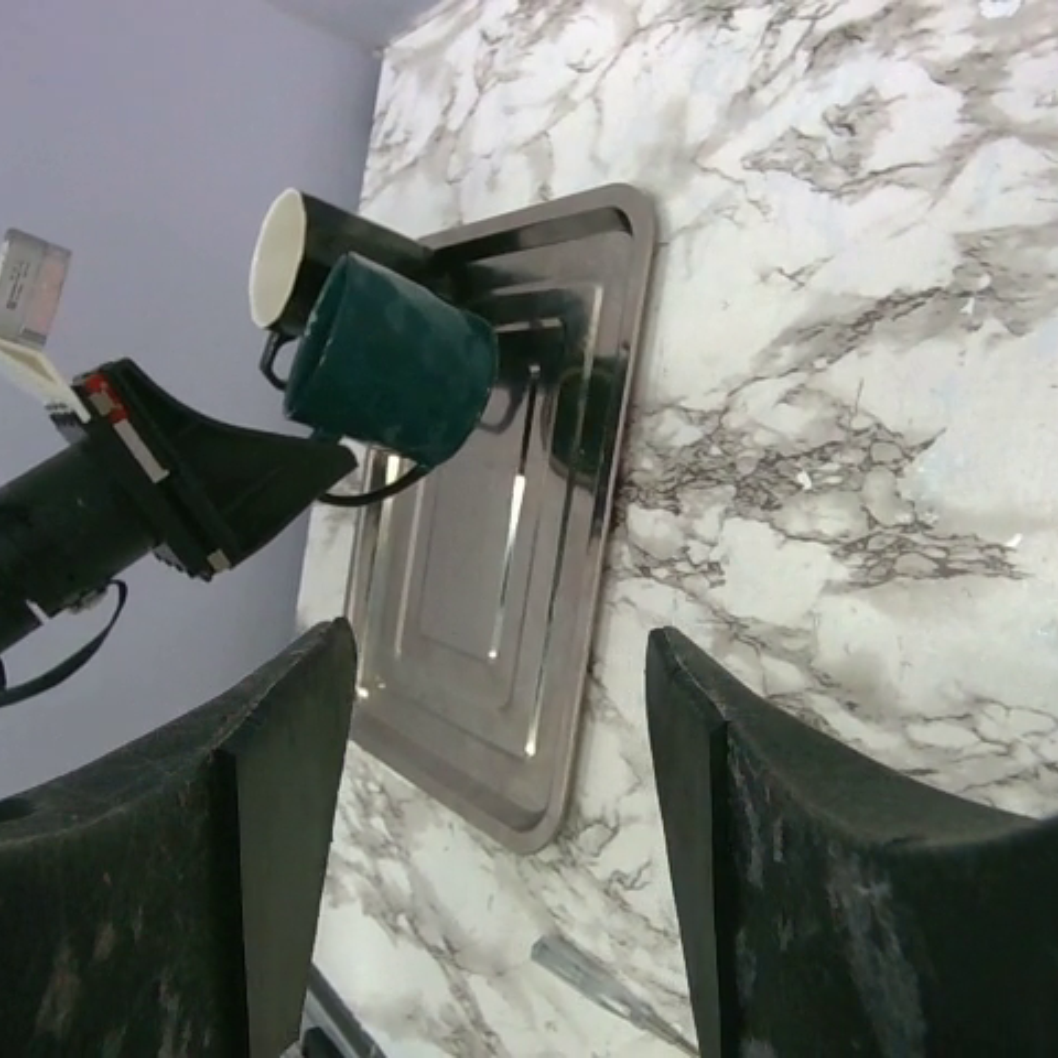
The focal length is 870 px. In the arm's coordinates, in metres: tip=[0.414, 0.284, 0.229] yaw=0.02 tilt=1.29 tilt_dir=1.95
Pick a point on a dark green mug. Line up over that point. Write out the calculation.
Dark green mug: at (393, 373)
Where the gripper would land: (1024, 688)
Error right in the picture ≈ -0.203 m
Error up in the picture ≈ 0.153 m
Picture right, in the arm's axes = (cos(yaw), sin(yaw)) = (cos(0.02), sin(0.02)) = (1.000, 0.020)
Picture up, in the arm's axes = (-sin(yaw), cos(yaw)) = (-0.020, 1.000)
Move = error right × picture right + error up × picture up = -0.203 × (1.000, 0.020) + 0.153 × (-0.020, 1.000) = (-0.206, 0.149) m
Target = tip + move = (0.414, 0.284) + (-0.206, 0.149) = (0.208, 0.433) m
Distance to move = √((-0.206)² + 0.149²) = 0.254 m
Lined up already (within 0.02 m)? 0.254 ≥ 0.02, so no
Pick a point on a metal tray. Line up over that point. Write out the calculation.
Metal tray: at (474, 571)
Where the gripper would land: (1024, 688)
Error right in the picture ≈ -0.298 m
Error up in the picture ≈ 0.090 m
Picture right, in the arm's axes = (cos(yaw), sin(yaw)) = (cos(0.02), sin(0.02)) = (1.000, 0.020)
Picture up, in the arm's axes = (-sin(yaw), cos(yaw)) = (-0.020, 1.000)
Move = error right × picture right + error up × picture up = -0.298 × (1.000, 0.020) + 0.090 × (-0.020, 1.000) = (-0.300, 0.084) m
Target = tip + move = (0.414, 0.284) + (-0.300, 0.084) = (0.114, 0.368) m
Distance to move = √((-0.300)² + 0.084²) = 0.312 m
Lined up already (within 0.02 m)? 0.312 ≥ 0.02, so no
